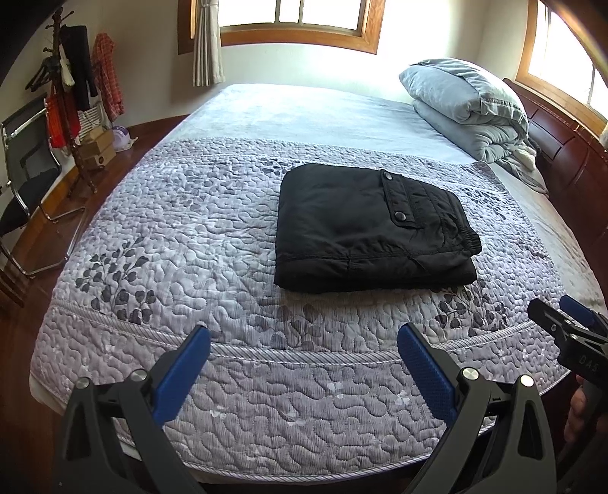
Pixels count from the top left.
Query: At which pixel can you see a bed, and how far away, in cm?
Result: 266,380, 24.3 centimeters
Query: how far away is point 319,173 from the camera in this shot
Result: ~38.0 centimeters.
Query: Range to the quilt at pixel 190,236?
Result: ~36.5 centimeters.
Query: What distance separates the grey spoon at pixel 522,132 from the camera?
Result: Grey spoon not visible.
